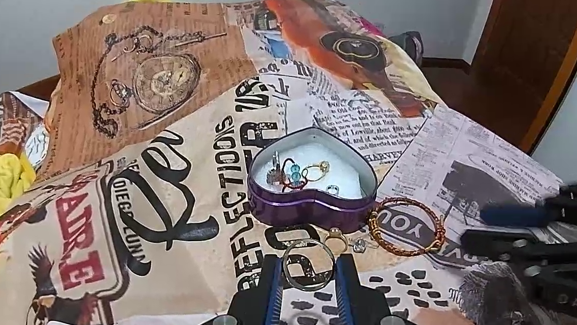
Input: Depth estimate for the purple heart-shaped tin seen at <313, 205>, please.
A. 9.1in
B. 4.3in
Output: A. 9.1in
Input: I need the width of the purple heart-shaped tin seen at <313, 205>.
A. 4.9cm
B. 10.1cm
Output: B. 10.1cm
